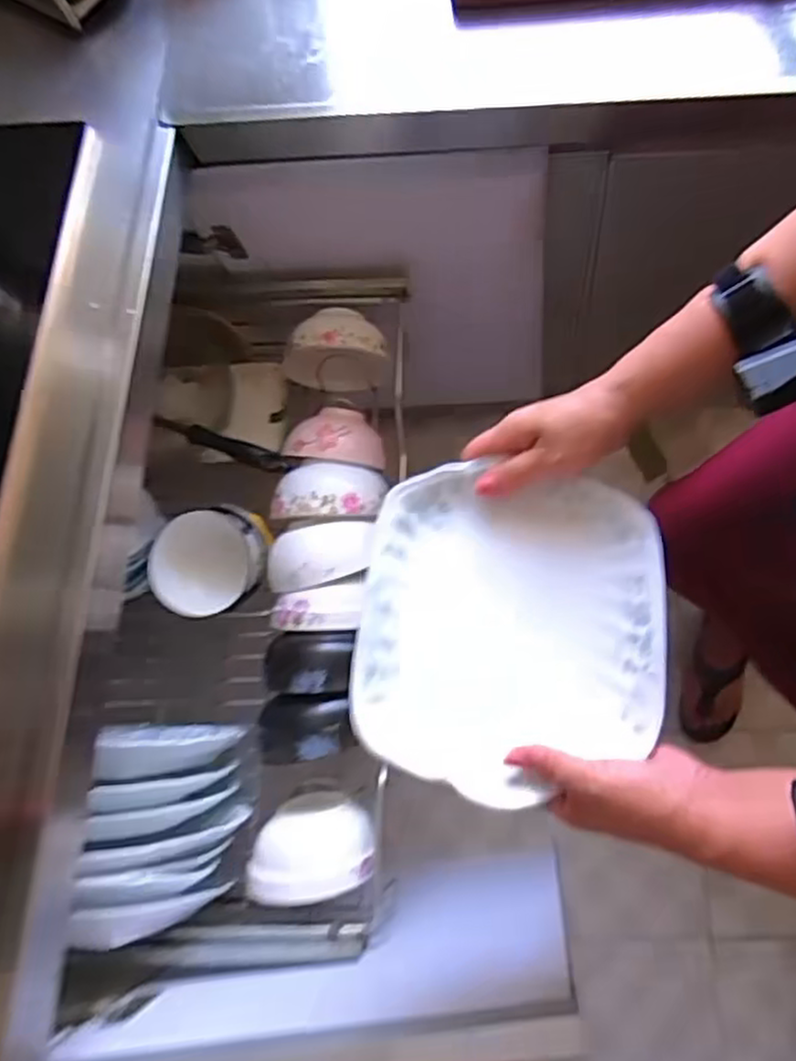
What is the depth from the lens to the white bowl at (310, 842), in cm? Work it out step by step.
Edges: (252, 849), (375, 849)
Actual size parallel to the image plane ≈ 12.1 cm
Apparent size = 375 - 252 = 123 px
Focal length ≈ 720 px
Distance = focal length * actual size / apparent size = 720 * 12.1 / 123 = 70.8 cm
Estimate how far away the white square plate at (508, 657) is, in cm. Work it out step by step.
Edges: (479, 462), (479, 805)
Actual size parallel to the image plane ≈ 23.0 cm
Apparent size = 805 - 462 = 343 px
Distance = focal length * actual size / apparent size = 720 * 23.0 / 343 = 48.3 cm
